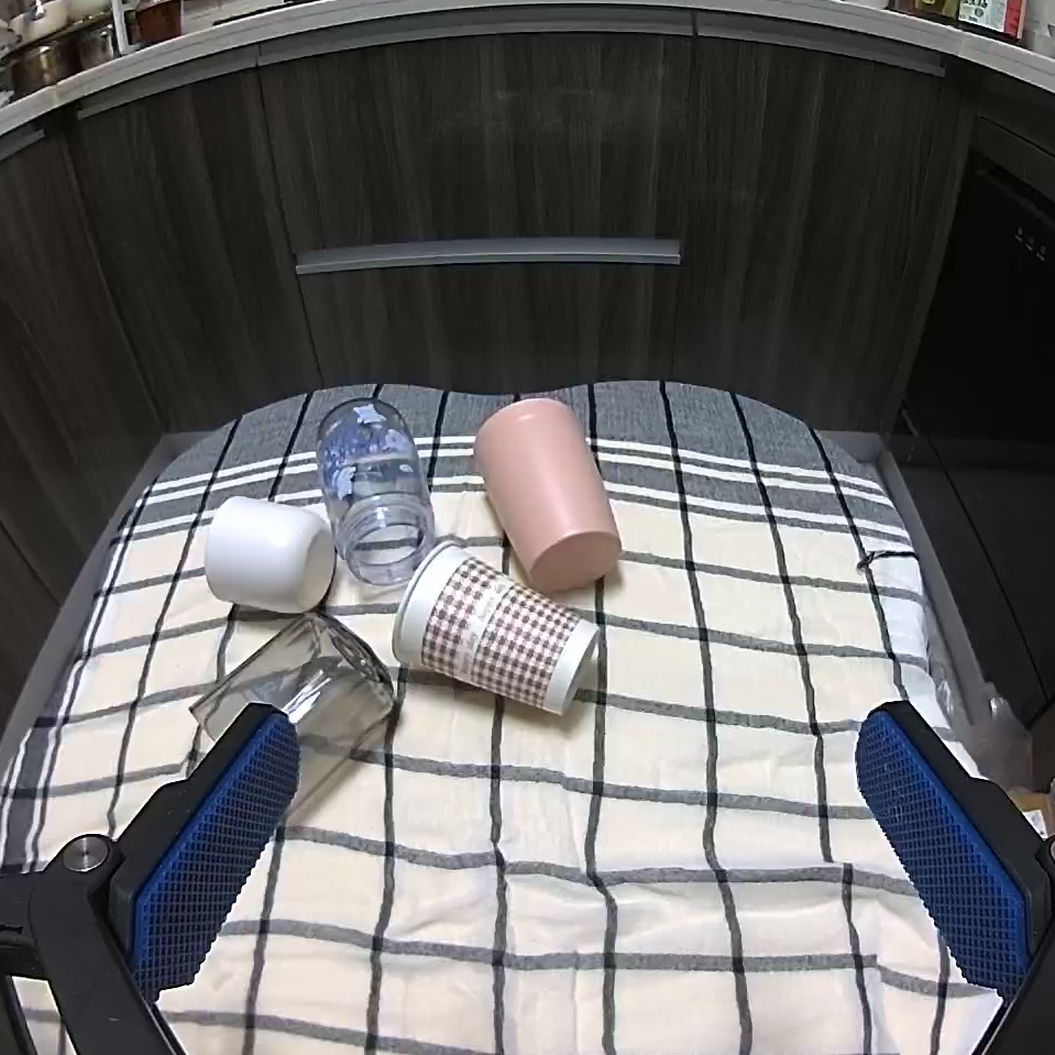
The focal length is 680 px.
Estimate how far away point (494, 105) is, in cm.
78.7
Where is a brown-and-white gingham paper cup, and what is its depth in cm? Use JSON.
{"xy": [471, 625], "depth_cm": 33.1}
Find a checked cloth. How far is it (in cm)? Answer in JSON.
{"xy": [618, 943], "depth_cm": 26.7}
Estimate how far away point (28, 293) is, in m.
0.740
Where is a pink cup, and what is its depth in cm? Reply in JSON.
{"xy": [539, 471], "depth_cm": 40.4}
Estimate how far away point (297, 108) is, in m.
0.769
